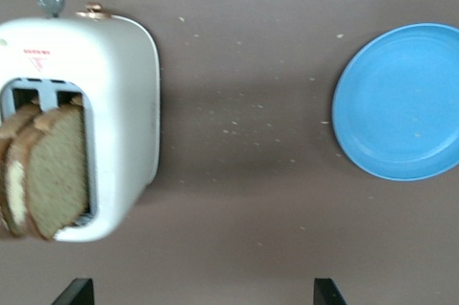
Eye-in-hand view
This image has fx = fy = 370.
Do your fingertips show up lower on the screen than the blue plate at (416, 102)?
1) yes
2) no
1
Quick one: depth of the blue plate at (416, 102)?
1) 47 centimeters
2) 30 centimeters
1
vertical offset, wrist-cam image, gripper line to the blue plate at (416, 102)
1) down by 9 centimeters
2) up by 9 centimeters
2
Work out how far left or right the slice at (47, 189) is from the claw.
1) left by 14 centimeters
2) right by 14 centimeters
1
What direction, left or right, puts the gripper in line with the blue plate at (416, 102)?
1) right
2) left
1
